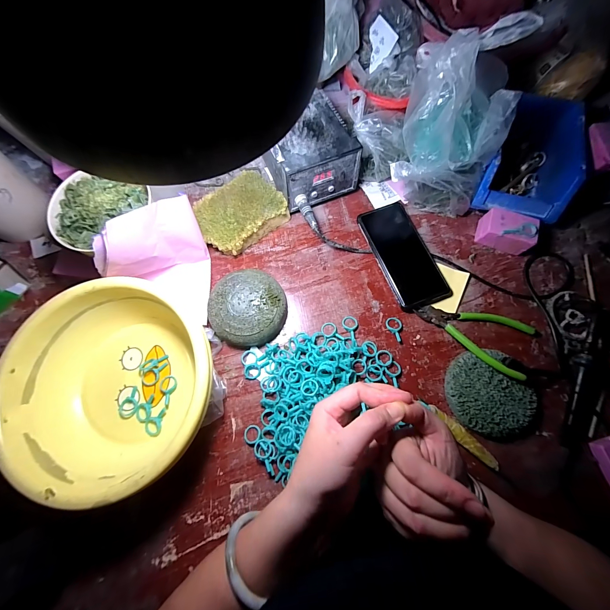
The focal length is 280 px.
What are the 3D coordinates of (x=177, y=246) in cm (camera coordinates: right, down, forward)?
(-17.6, -8.1, 38.4)

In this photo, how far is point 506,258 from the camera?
43.4cm

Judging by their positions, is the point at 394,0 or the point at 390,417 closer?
the point at 390,417

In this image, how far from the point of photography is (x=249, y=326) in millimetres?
367

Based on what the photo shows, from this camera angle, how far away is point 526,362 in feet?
1.287

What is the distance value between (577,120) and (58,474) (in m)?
0.804

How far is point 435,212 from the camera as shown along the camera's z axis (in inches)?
17.60

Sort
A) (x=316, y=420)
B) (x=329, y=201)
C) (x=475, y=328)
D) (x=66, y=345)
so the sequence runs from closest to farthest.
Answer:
(x=316, y=420)
(x=66, y=345)
(x=475, y=328)
(x=329, y=201)

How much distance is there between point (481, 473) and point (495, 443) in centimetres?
4.1

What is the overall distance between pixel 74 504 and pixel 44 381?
0.498ft

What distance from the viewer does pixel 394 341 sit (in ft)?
1.302

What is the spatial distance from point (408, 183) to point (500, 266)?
0.189 metres

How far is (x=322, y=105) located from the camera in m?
0.406

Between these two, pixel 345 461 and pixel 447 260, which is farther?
pixel 447 260

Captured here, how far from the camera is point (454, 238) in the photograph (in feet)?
1.453

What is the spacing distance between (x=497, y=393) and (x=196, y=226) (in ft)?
1.460

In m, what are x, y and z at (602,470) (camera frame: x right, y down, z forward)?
(0.366, 0.203, 0.357)

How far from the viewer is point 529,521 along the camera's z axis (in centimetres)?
26.9

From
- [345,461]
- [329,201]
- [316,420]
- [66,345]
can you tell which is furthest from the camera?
[329,201]

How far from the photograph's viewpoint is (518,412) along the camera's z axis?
0.354m

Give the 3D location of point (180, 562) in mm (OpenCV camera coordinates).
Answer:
(-143, 295, 325)

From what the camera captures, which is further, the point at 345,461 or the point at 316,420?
the point at 316,420

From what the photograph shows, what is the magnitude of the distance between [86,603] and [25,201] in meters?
0.498
